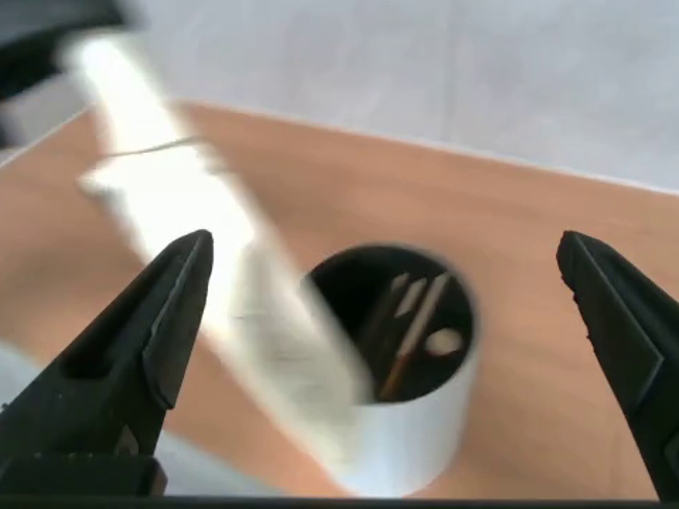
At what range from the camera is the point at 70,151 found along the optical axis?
996 mm

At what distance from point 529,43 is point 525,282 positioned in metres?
0.312

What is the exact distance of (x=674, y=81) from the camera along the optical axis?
54.3 cm

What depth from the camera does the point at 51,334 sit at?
2.154 ft

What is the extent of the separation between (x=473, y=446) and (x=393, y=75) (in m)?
0.538

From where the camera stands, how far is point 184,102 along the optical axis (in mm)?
993

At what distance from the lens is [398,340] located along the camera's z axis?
34.3cm

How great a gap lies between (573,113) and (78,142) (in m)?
0.965

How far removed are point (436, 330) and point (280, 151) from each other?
1.972ft

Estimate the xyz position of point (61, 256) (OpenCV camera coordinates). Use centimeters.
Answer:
(-45.7, 0.4, 77.3)

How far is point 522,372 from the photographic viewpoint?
20.32 inches

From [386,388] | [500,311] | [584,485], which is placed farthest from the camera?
[500,311]

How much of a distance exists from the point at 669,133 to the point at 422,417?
0.531 metres

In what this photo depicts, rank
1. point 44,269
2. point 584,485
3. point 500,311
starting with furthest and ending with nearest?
1. point 44,269
2. point 500,311
3. point 584,485

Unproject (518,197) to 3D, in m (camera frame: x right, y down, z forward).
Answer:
(0.276, -0.088, 0.703)

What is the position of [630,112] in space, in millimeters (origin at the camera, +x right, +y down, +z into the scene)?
(382, -187, 590)

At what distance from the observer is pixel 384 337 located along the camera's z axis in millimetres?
345

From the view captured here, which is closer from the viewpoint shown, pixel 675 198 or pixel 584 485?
pixel 584 485

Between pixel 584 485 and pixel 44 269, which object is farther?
pixel 44 269

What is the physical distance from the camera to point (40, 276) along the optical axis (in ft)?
2.440

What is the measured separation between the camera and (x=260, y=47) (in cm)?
79.9

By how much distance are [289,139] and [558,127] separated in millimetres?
463

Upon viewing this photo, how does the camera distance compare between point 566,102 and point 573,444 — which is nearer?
point 573,444
